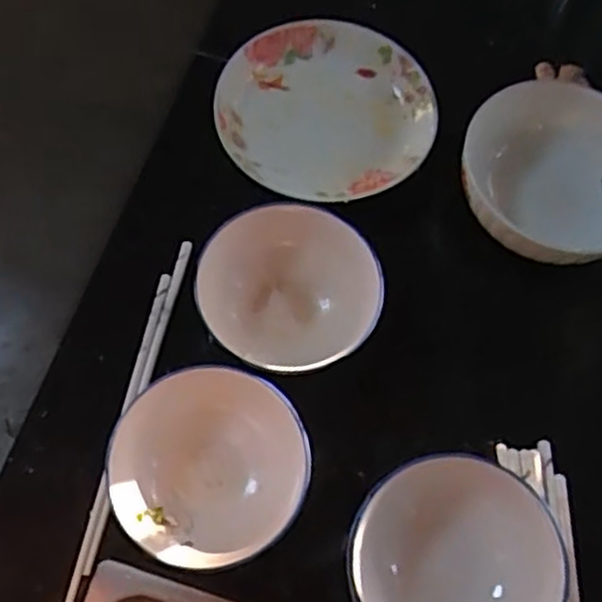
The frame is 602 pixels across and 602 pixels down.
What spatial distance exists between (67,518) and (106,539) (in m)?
0.05

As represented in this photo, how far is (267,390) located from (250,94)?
0.877 feet

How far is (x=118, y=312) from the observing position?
544mm

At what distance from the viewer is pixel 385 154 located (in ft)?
1.93

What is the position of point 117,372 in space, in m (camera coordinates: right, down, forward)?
(-0.134, 0.052, 0.530)

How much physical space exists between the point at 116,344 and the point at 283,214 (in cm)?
15.6

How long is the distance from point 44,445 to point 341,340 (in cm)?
21.9

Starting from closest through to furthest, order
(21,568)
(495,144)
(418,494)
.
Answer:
(418,494) < (21,568) < (495,144)

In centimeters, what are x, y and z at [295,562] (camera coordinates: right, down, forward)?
(-0.4, 17.7, 49.7)

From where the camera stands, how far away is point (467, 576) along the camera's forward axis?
43.8 centimetres

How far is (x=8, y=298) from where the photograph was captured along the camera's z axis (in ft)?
4.56

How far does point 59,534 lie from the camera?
507mm

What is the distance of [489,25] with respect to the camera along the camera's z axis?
757mm

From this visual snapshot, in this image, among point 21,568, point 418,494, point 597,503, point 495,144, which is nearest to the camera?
point 418,494

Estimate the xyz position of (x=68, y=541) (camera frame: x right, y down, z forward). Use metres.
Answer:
(-0.162, 0.168, 0.508)

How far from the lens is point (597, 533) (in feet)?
2.16

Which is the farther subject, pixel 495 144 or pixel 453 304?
pixel 453 304

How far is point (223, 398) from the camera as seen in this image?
48.3 centimetres

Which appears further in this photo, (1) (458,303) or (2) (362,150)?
(1) (458,303)

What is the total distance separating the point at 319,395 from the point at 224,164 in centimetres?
23.2

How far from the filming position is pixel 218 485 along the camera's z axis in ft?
1.59

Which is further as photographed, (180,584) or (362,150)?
(362,150)

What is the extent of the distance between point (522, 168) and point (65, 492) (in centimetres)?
42.7
